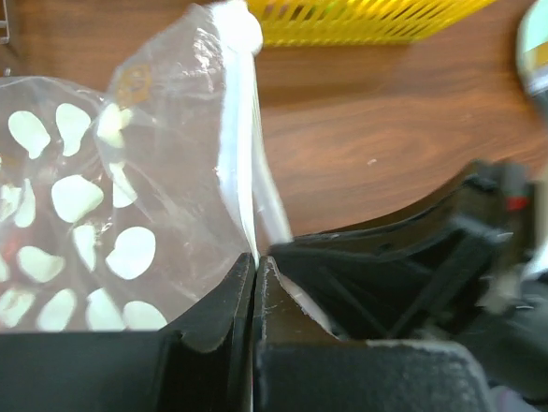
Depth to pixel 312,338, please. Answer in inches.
About 3.0in
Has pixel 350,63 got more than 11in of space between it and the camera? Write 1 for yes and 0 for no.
1
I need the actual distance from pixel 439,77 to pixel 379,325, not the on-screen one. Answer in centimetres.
About 43.3cm
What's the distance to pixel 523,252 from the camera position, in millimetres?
About 119mm
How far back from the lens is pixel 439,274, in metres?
About 0.135m
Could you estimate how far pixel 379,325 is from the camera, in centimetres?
About 17.3cm
